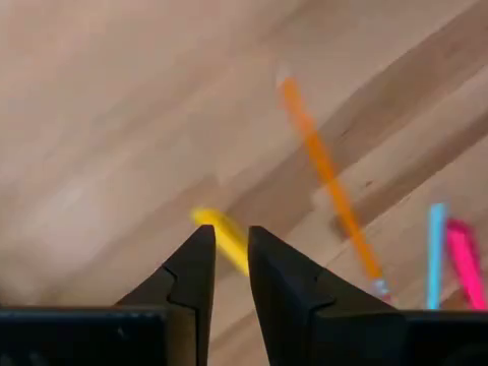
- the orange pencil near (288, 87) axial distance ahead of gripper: 5.5 inches
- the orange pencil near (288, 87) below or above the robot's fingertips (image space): above
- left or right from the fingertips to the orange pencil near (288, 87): right
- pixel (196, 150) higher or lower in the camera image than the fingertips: higher
